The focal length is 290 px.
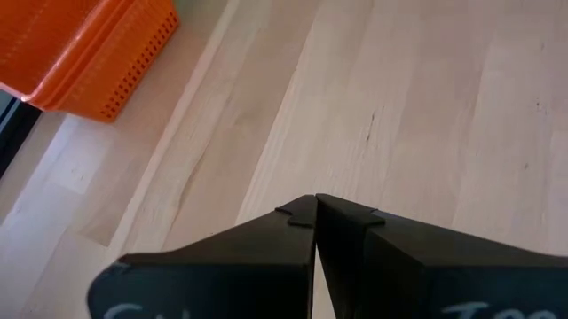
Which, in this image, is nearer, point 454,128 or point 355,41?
point 454,128

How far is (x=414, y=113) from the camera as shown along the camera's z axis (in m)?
0.21

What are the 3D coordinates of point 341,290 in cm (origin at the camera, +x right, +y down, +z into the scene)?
(1.5, 3.5, 7.9)

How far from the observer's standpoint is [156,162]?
0.25 m

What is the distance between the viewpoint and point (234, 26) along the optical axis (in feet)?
0.92

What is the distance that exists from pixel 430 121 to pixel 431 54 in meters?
0.06

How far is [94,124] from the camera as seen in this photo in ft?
0.91

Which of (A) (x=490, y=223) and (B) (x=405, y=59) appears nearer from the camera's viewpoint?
(A) (x=490, y=223)

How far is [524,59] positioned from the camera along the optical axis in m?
0.21

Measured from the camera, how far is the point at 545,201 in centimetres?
17.5

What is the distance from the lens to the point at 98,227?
0.24 metres

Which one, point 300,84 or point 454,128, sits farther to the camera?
point 300,84

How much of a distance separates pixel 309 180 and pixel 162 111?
15.3 centimetres

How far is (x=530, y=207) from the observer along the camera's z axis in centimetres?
17.6

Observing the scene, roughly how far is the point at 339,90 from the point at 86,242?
9.63 inches

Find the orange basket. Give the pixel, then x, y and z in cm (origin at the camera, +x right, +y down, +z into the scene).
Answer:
(81, 48), at (-14.8, -8.2, 20.4)

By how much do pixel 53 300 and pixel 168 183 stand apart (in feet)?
0.42

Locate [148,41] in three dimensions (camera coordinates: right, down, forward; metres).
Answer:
(-0.128, -0.112, 0.265)
